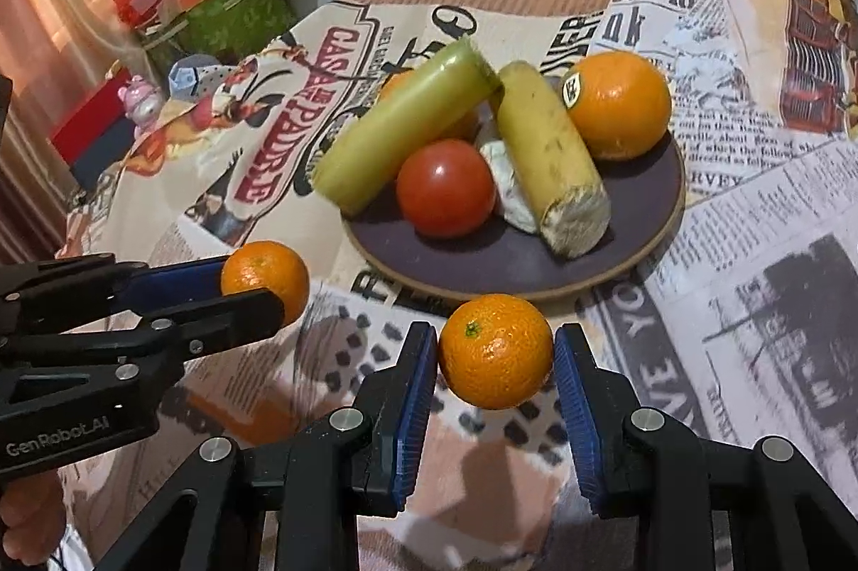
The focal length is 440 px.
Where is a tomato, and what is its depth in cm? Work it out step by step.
Location: (447, 191)
Endpoints: (426, 145), (464, 235)
Span in pixels = √((464 - 426)² + (235 - 145)²) = 98 px
True span ≈ 4.6 cm
Distance from the camera = focal length × true span / span in pixels = 440 × 4.6 / 98 = 20.7 cm
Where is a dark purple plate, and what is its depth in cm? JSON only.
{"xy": [498, 258], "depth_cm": 21.3}
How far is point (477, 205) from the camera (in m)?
0.203
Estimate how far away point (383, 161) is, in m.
0.213
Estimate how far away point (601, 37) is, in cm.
33.8
